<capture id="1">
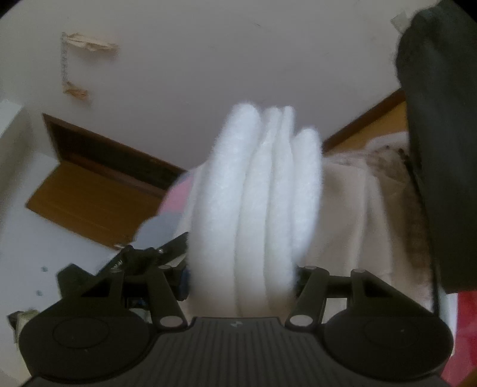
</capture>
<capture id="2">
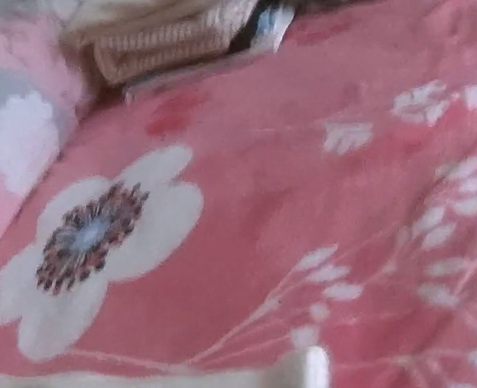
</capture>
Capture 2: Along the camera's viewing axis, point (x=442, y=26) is 1.4 feet out.
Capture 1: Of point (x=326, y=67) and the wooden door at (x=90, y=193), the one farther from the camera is the wooden door at (x=90, y=193).
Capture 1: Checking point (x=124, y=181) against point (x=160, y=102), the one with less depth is point (x=160, y=102).
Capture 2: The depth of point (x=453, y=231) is 0.7 feet.
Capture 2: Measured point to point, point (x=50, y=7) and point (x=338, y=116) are 1.8 feet apart.
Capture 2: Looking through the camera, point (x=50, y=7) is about 2.2 feet away.
